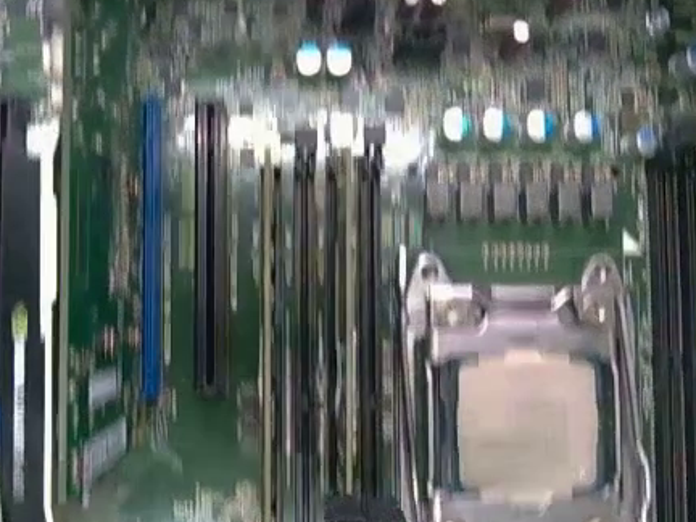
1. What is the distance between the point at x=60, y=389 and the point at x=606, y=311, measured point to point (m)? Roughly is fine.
0.16 meters
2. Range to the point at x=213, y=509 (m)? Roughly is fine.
0.19 meters
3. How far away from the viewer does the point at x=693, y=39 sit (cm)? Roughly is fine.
22 centimeters
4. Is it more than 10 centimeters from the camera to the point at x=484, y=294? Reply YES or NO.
YES
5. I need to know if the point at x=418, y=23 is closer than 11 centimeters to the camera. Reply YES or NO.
NO
